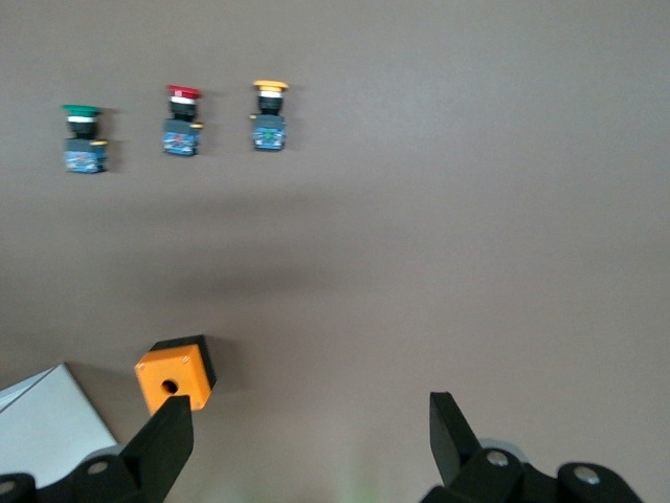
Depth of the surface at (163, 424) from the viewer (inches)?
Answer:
5.0 in
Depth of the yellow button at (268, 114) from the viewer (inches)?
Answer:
18.9 in
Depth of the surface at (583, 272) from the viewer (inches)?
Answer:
21.8 in
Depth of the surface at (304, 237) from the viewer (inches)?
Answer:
21.2 in
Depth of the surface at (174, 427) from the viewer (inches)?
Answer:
5.3 in
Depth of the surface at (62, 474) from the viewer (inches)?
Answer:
19.8 in
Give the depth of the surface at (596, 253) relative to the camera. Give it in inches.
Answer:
21.5 in
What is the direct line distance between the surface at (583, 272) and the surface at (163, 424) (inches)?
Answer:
22.9 in
